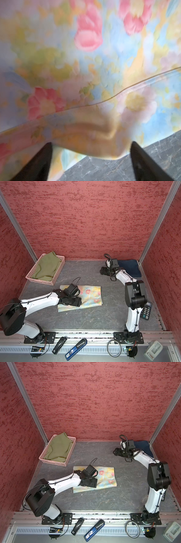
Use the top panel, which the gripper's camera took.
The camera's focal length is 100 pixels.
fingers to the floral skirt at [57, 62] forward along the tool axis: 4 cm
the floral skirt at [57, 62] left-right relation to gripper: left
